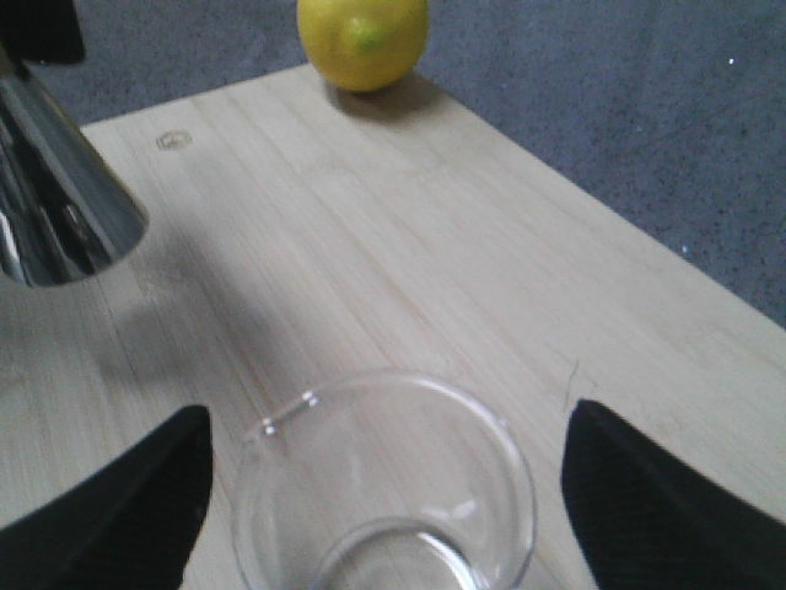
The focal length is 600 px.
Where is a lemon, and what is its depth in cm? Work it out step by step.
Pixel: (364, 43)
Edges: (302, 45), (425, 45)
Apparent size = 425 − 302 = 123 px
Real size ≈ 6.0 cm
Distance = focal length × real size / apparent size = 600 × 6.0 / 123 = 29.3 cm
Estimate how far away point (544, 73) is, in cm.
37.3
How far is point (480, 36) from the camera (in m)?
0.412
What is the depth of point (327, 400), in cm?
18.6
